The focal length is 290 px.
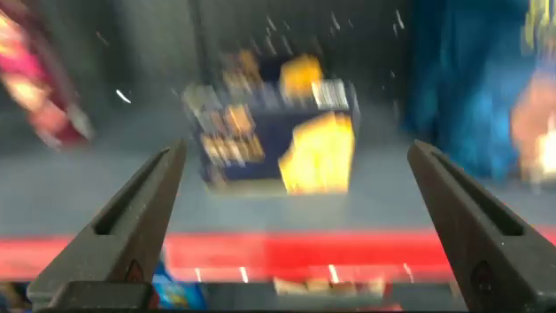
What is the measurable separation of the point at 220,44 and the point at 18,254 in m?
0.38

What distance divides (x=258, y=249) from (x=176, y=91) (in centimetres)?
36.4

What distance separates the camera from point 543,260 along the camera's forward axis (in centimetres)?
6.9

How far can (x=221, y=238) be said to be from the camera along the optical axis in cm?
27.7

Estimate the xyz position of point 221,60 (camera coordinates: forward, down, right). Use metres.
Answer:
(0.492, -0.163, -0.096)

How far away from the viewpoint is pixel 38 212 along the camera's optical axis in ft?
1.04

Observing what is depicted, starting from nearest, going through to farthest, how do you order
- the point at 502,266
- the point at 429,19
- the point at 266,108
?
the point at 502,266
the point at 266,108
the point at 429,19

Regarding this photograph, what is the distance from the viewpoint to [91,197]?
33.3 cm

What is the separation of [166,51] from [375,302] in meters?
0.65

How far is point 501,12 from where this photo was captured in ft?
0.88

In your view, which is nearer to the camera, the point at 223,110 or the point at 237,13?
the point at 223,110

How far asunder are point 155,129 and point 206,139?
0.21m

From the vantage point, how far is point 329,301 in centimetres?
62.1

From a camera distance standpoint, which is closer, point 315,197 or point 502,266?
point 502,266

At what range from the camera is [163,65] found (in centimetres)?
50.1

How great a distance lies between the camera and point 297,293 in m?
0.64

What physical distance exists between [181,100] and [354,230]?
1.285 feet

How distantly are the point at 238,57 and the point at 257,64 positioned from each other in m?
0.03

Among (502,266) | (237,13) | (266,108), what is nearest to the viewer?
(502,266)

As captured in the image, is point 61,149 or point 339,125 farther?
point 61,149

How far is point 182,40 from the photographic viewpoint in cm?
47.6

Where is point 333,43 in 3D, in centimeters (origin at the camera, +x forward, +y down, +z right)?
(47.3, -18.5, 9.1)

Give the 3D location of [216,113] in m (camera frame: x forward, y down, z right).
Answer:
(0.273, -0.040, -0.058)
